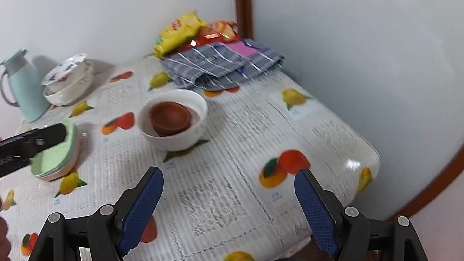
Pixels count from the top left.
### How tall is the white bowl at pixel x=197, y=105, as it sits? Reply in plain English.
The white bowl at pixel x=197, y=105 stands 6 cm high.

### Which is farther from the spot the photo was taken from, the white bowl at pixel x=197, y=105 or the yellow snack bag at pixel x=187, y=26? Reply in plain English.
Comparing the white bowl at pixel x=197, y=105 with the yellow snack bag at pixel x=187, y=26, the object at greater depth is the yellow snack bag.

